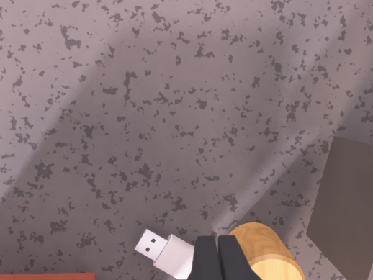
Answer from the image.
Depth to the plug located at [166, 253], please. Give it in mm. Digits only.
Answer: 166
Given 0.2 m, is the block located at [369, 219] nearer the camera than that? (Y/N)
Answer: Y.
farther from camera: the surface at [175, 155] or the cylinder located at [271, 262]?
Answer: surface at [175, 155]
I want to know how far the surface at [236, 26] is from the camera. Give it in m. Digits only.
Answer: 0.159
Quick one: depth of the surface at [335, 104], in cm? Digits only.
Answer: 16.6
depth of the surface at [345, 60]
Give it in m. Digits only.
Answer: 0.163
